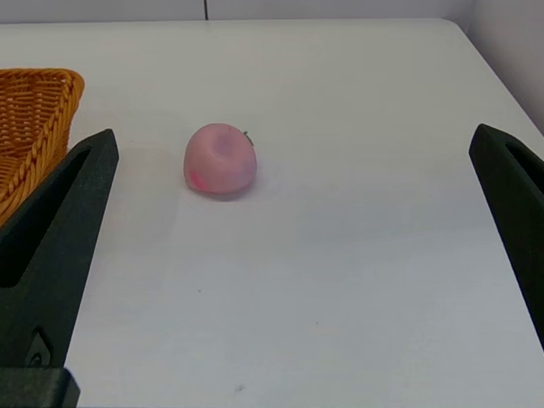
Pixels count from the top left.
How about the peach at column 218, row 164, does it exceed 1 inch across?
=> yes
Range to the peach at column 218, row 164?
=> 36.6 centimeters
